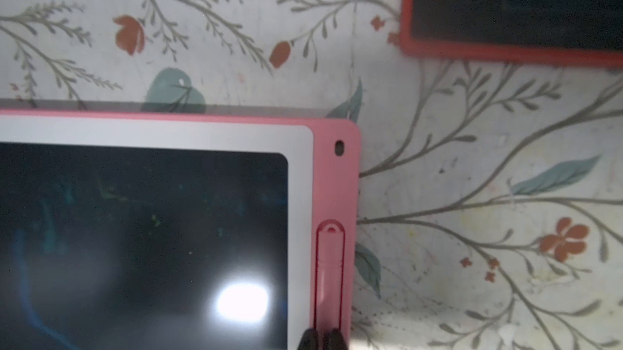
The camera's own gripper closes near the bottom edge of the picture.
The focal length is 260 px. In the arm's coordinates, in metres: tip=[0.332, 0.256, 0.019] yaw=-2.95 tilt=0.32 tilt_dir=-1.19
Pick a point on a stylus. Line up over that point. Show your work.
Stylus: at (330, 274)
Going straight down, the gripper lands at: (327, 329)
Gap right in the picture ~ 0.001 m
Gap up in the picture ~ 0.026 m
Picture right, in the arm's axes = (cos(yaw), sin(yaw)) = (cos(-2.95), sin(-2.95)) = (-0.982, -0.190)
Picture up, in the arm's axes = (-sin(yaw), cos(yaw)) = (0.190, -0.982)
Move = gap right * picture right + gap up * picture up = 0.001 * (-0.982, -0.190) + 0.026 * (0.190, -0.982) = (0.004, -0.026) m
Goal = tip + move = (0.332, 0.256) + (0.004, -0.026) = (0.336, 0.230) m
Distance to move = sqrt(0.004**2 + (-0.026)**2) = 0.026 m
Lined up already (within 0.02 m)? 0.026 >= 0.02, so no
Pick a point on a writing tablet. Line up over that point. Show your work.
Writing tablet: at (336, 179)
Going straight down, the gripper lands at: (327, 329)
Gap right in the picture ~ 0.003 m
Gap up in the picture ~ 0.057 m
Picture right, in the arm's axes = (cos(yaw), sin(yaw)) = (cos(-2.95), sin(-2.95)) = (-0.982, -0.190)
Picture up, in the arm's axes = (-sin(yaw), cos(yaw)) = (0.190, -0.982)
Move = gap right * picture right + gap up * picture up = 0.003 * (-0.982, -0.190) + 0.057 * (0.190, -0.982) = (0.008, -0.057) m
Goal = tip + move = (0.332, 0.256) + (0.008, -0.057) = (0.340, 0.199) m
Distance to move = sqrt(0.008**2 + (-0.057)**2) = 0.058 m
Lined up already (within 0.02 m)? 0.058 >= 0.02, so no
